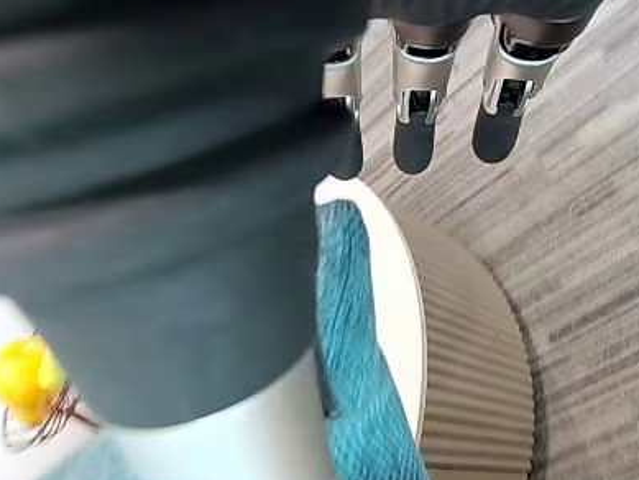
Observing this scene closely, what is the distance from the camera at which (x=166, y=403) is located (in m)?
0.067

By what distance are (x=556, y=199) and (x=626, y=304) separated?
0.179 m

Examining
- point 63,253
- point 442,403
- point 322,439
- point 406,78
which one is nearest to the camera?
point 63,253

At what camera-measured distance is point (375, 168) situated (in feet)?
3.355

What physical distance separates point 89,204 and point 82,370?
24 millimetres

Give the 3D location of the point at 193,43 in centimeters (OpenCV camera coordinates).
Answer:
(-1.2, -1.9, 4.8)

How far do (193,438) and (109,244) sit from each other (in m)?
0.030

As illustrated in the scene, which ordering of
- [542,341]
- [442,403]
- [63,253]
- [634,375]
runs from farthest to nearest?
[542,341] > [634,375] > [442,403] > [63,253]

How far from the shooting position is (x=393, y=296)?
478 mm

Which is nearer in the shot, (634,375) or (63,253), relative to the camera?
(63,253)

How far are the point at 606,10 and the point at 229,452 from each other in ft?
2.878

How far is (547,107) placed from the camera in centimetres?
74.2

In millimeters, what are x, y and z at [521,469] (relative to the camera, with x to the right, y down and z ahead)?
(239, 270, 584)

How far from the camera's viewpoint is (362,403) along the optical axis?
141 millimetres

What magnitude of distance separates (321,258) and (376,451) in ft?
0.179

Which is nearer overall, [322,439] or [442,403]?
[322,439]

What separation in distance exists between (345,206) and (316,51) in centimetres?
10.5

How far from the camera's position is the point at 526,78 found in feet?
0.445

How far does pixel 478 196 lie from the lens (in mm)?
795

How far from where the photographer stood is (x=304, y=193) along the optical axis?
0.064 meters

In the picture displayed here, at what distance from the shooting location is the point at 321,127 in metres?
0.063

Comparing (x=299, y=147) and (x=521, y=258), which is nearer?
(x=299, y=147)

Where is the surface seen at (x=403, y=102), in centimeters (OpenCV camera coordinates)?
(2.9, -4.7, 16.4)
